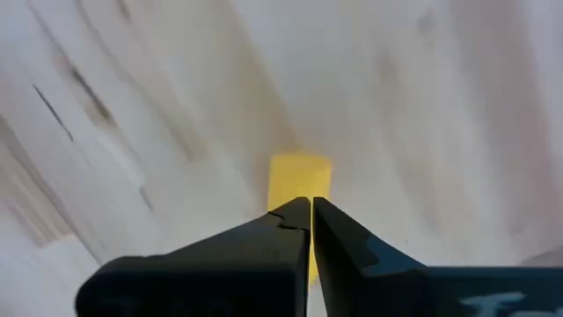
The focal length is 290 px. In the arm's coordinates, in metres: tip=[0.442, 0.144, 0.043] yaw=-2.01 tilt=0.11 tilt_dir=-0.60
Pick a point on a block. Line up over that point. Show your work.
Block: pixel (299, 176)
Where the gripper would land: (302, 179)
Gap right in the picture ≈ -0.001 m
Gap up in the picture ≈ 0.002 m
Picture right, in the arm's axes = (cos(yaw), sin(yaw)) = (cos(-2.01), sin(-2.01)) = (-0.425, -0.905)
Picture up, in the arm's axes = (-sin(yaw), cos(yaw)) = (0.905, -0.425)
Move = gap right * picture right + gap up * picture up = -0.001 * (-0.425, -0.905) + 0.002 * (0.905, -0.425) = (0.002, 0.000) m
Target = tip + move = (0.442, 0.144) + (0.002, 0.000) = (0.444, 0.144) m
Length of the move = sqrt(0.002^2 + 0.000^2) = 0.002 m
Lined up before the move (within 0.02 m)? 0.002 < 0.02, so yes
